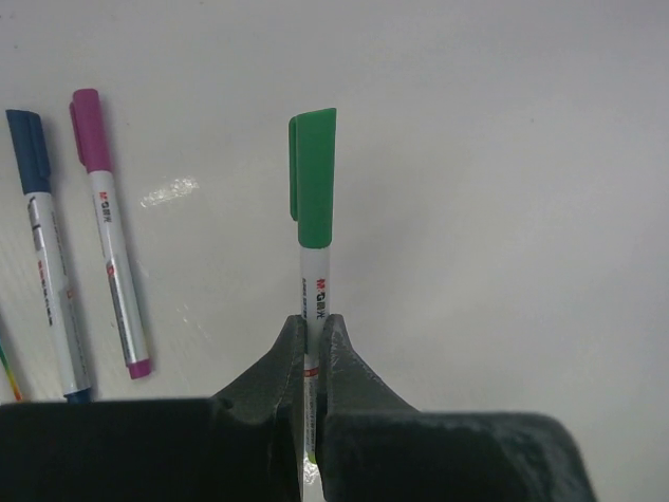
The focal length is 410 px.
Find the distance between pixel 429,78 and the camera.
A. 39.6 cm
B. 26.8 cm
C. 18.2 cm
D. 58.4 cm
B
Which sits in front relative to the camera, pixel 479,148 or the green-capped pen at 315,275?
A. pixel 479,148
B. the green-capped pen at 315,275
B
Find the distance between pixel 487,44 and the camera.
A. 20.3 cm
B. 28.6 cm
B
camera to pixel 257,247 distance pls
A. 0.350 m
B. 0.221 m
B
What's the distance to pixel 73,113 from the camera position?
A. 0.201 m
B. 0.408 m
A
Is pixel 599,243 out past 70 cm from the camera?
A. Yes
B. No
B
